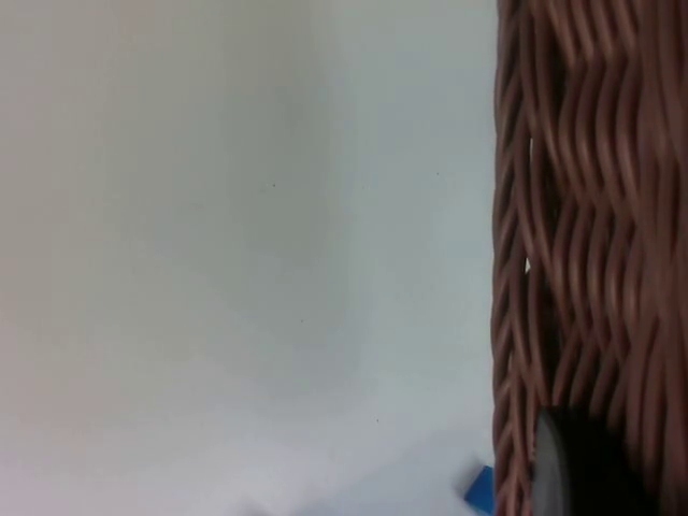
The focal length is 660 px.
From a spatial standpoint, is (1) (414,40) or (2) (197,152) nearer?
(2) (197,152)

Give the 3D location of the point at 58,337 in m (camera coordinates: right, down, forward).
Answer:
(-0.147, 0.034, 0.336)

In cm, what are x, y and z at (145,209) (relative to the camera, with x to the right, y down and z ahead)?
(-10.9, -3.3, 35.6)

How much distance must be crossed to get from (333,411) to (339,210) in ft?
0.403

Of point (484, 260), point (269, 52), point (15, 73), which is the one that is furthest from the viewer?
point (484, 260)

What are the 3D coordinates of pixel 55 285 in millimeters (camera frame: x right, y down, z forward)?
(-148, 8, 336)

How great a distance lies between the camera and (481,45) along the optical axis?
0.453m

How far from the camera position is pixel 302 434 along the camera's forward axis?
391 millimetres

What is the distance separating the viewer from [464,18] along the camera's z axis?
1.476ft

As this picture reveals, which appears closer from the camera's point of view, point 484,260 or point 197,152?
point 197,152

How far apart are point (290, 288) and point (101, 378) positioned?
0.114 m

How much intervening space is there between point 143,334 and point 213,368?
0.140 ft

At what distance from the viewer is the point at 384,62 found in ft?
1.384

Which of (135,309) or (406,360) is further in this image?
(406,360)

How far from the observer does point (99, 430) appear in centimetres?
34.4

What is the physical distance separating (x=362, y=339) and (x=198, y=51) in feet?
0.636

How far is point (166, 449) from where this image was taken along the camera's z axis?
358 mm

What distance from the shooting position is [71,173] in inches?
13.43

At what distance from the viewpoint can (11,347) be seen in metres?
0.327

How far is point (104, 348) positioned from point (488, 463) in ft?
0.852

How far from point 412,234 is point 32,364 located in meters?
0.231

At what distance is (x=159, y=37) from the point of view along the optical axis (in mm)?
362

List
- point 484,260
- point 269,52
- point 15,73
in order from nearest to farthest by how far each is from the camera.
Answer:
point 15,73
point 269,52
point 484,260
